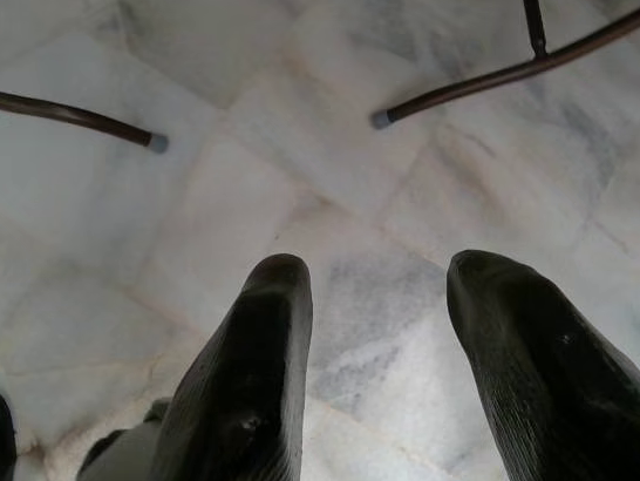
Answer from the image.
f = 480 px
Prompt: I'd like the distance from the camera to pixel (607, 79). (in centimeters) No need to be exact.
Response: approximately 82 centimeters

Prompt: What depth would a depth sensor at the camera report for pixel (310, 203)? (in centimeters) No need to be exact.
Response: approximately 70 centimeters

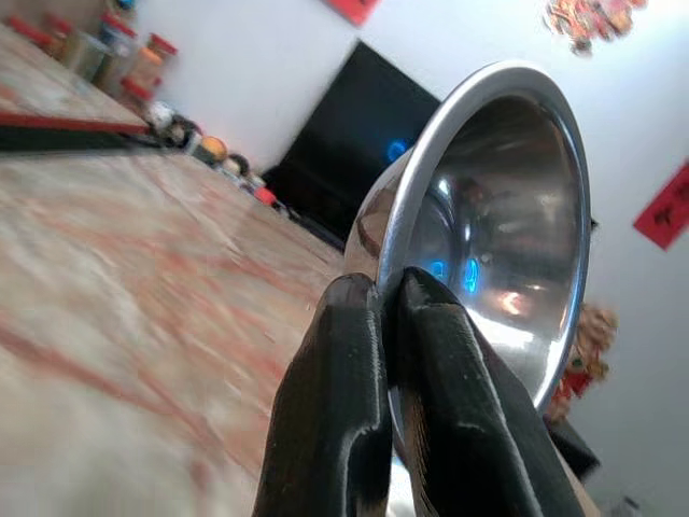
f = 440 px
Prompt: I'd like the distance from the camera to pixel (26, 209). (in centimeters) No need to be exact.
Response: approximately 42 centimeters

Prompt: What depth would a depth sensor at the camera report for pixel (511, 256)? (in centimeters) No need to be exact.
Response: approximately 18 centimeters

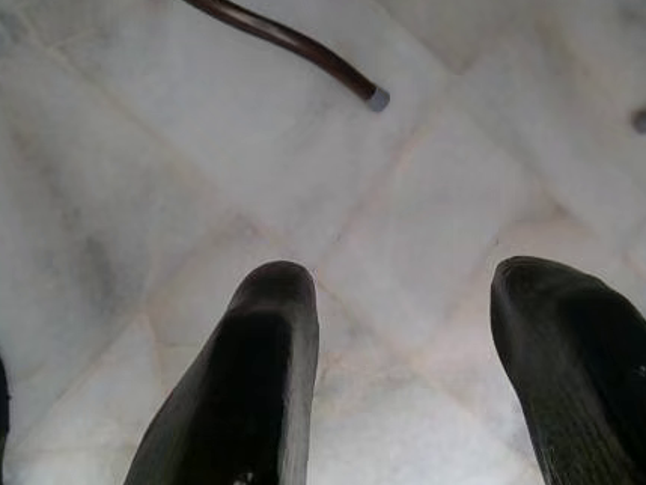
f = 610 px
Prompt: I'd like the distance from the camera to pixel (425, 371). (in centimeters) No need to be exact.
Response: approximately 67 centimeters

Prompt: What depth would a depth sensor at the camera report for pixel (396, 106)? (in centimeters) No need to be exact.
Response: approximately 71 centimeters

